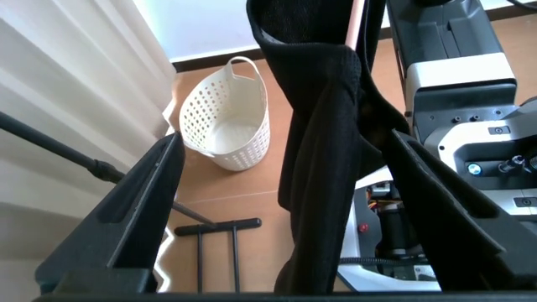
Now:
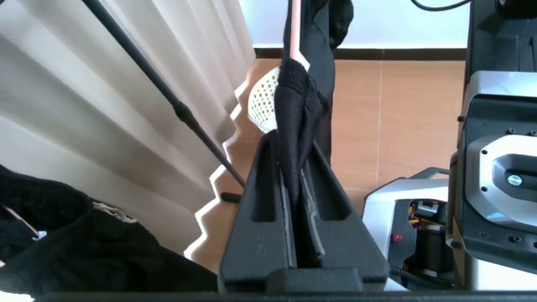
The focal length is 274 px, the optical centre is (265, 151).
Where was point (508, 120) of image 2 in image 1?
[451, 108]
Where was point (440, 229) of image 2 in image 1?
[398, 207]
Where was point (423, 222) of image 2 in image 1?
[380, 203]
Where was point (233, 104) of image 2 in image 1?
[164, 128]
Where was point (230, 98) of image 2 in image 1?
[159, 123]
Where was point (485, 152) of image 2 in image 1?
[442, 147]
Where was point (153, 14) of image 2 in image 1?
[32, 51]
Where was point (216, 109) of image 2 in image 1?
[144, 139]
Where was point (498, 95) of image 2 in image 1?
[438, 85]
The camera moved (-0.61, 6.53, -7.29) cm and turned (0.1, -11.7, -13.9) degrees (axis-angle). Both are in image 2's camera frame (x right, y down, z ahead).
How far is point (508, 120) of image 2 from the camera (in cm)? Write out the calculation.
In image 1: (451, 108)
Lens distortion: small
Corrected for the turn = (451, 108) rotated by (-0.1, 11.7, 13.9) degrees = (553, 163)
Shift in x = 553 - 508 = 45 px
Pixels from centre = 553 - 265 = 288 px
Depth = (focal length * move right - pixels from centre * move ahead) / shift = (274 * (-0.61) - 288 * (-7.29)) / 45 = (-167.14 - (-2099.52)) / 45 = 1932.38 / 45 = 42.9 cm
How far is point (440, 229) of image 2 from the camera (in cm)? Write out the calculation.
In image 1: (398, 207)
Lens distortion: small
Corrected for the turn = (398, 207) rotated by (-0.1, 11.7, 13.9) degrees = (454, 256)
Shift in y = 256 - 229 = 27 px
Pixels from centre = 256 - 151 = 105 px
Depth = (focal length * move down - pixels from centre * move ahead) / shift = (274 * 6.53 - 105 * (-7.29)) / 27 = (1789.22 - (-765.45)) / 27 = 2554.67 / 27 = 94.6 cm
